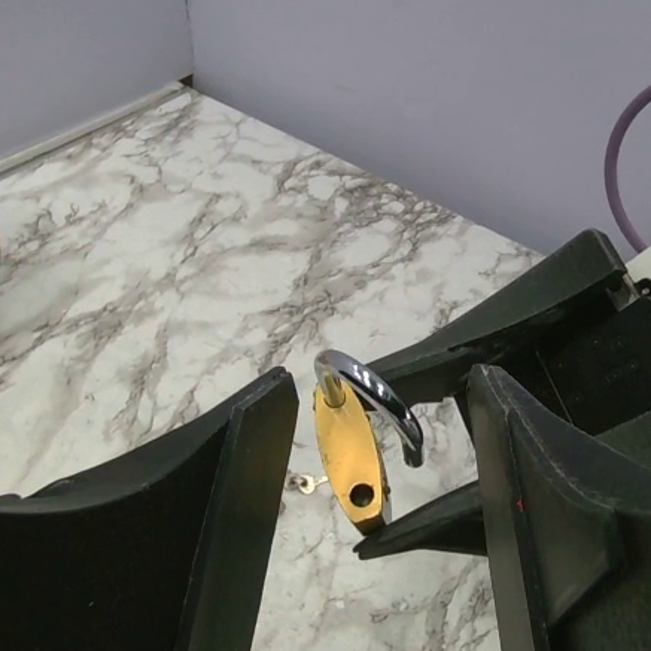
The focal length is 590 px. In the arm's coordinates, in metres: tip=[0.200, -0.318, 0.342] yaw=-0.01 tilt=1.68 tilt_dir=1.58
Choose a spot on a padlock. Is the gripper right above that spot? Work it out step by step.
Padlock: at (350, 455)
Going straight down, the gripper lands at: (360, 465)
Error right in the image ≈ -0.003 m
Error up in the image ≈ 0.003 m
Image right, in the arm's axes = (cos(yaw), sin(yaw)) = (cos(-0.01), sin(-0.01)) = (1.000, -0.010)
Image up, in the arm's axes = (-sin(yaw), cos(yaw)) = (0.010, 1.000)
Move = error right * image right + error up * image up = -0.003 * (1.000, -0.010) + 0.003 * (0.010, 1.000) = (-0.003, 0.003) m
New position = tip + move = (0.200, -0.318) + (-0.003, 0.003) = (0.197, -0.315) m
Distance to move = sqrt((-0.003)^2 + 0.003^2) = 0.004 m
Lined up (within 0.02 m)? 0.004 < 0.02, so yes
